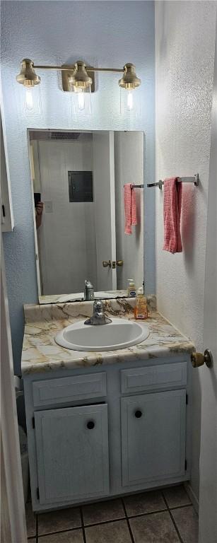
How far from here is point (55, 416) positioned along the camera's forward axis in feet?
4.91

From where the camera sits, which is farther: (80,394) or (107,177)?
(107,177)

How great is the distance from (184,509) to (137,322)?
2.88ft

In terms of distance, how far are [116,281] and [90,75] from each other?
1.05 metres

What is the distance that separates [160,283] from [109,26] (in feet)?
4.30

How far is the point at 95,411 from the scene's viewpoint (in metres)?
1.52

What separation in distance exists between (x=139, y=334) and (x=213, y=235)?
88 cm

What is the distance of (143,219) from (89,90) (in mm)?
702

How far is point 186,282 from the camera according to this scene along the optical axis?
1595 mm

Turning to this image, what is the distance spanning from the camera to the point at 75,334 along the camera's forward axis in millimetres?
1764

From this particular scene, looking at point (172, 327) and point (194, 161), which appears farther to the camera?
point (172, 327)

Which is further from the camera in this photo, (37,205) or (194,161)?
(37,205)

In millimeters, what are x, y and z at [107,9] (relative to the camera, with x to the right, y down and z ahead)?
(-3, -1272, 1747)

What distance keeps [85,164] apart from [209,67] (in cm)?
76

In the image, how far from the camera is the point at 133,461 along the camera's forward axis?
1.62m

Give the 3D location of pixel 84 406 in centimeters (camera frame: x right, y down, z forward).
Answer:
(-10, 57, 152)

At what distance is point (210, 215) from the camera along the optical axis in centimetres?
98

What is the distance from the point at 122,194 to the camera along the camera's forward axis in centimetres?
192

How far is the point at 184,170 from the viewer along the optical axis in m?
1.54

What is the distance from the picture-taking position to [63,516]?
1644 millimetres

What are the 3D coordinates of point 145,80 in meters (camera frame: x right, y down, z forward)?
(0.19, -0.97, 1.84)
